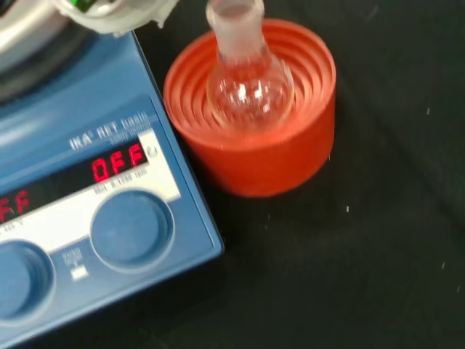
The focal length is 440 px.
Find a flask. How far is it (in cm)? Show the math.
Pixel: (248, 80)
Endpoints: (214, 67), (286, 66)
Apparent span = √((286 - 214)² + (67 - 66)²) = 72 px
Real span ≈ 3.8 cm
Depth = focal length · real span / apparent span = 440 · 3.8 / 72 = 23.2 cm
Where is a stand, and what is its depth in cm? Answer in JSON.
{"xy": [253, 148], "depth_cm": 21.8}
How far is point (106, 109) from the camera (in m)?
0.235
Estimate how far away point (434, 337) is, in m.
0.201
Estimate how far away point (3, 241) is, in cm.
22.0
